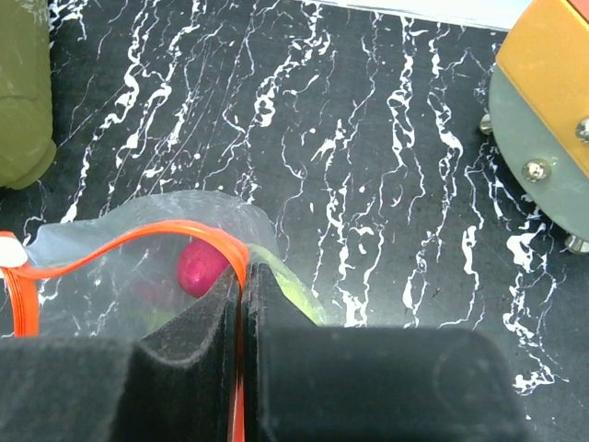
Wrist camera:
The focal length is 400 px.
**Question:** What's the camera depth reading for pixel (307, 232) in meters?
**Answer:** 0.426

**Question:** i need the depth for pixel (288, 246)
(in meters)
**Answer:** 0.420

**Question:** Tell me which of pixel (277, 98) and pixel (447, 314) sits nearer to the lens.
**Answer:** pixel (447, 314)

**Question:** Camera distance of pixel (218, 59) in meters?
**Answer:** 0.498

